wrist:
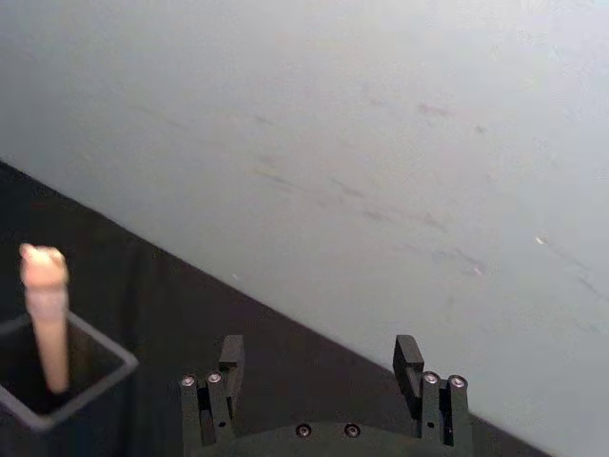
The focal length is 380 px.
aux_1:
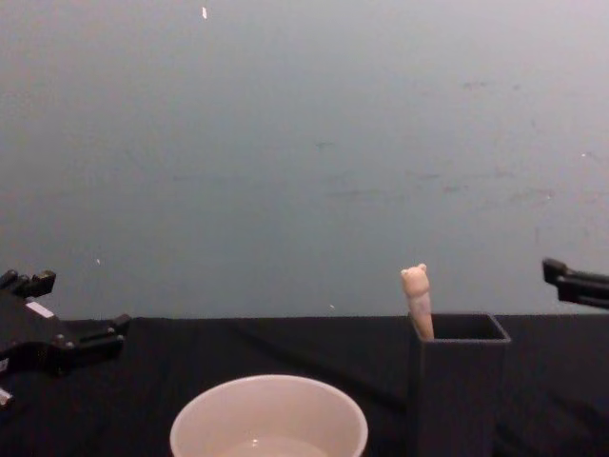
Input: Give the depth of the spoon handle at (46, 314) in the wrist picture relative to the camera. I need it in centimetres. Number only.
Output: 19.1
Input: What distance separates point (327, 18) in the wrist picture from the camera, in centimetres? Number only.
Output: 38.2
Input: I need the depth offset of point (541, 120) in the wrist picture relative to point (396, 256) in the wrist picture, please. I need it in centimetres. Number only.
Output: -8.5
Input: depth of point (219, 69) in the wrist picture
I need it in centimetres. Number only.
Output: 44.4
